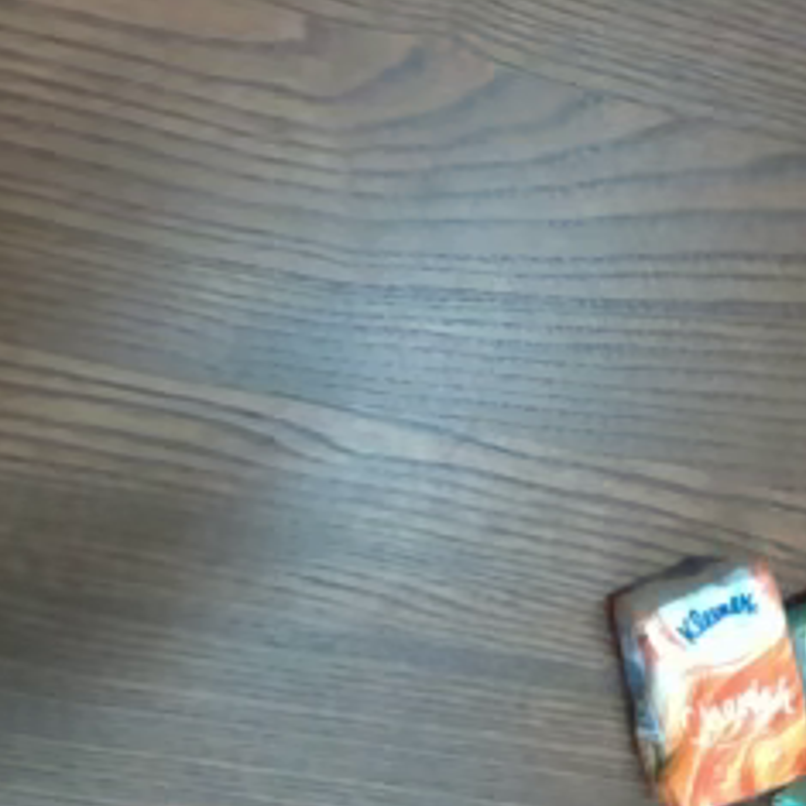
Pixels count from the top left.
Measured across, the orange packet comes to 6 centimeters.
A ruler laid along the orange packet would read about 8 centimeters.
